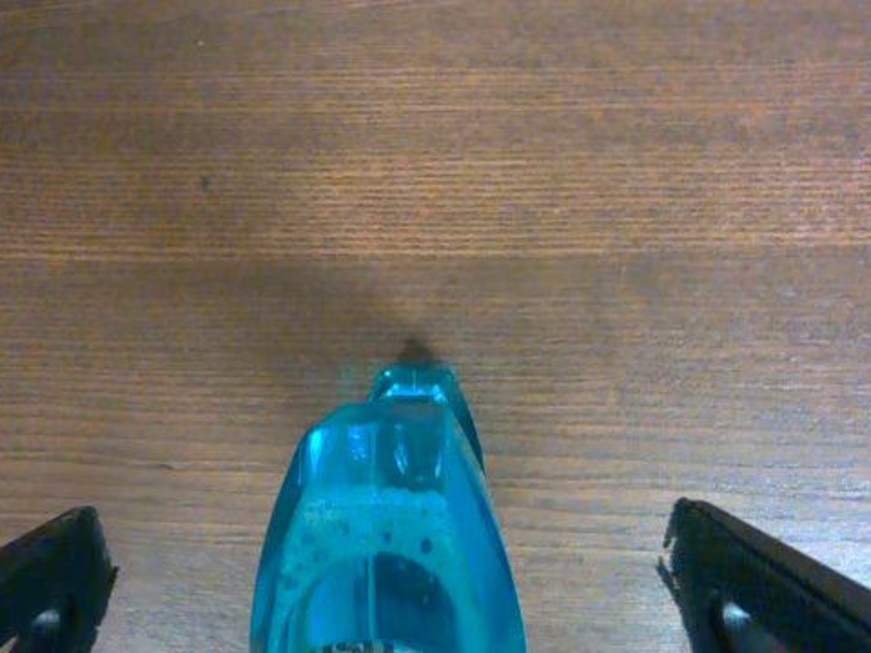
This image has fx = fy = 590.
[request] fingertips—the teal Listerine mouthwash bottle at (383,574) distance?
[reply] approximately 25 mm
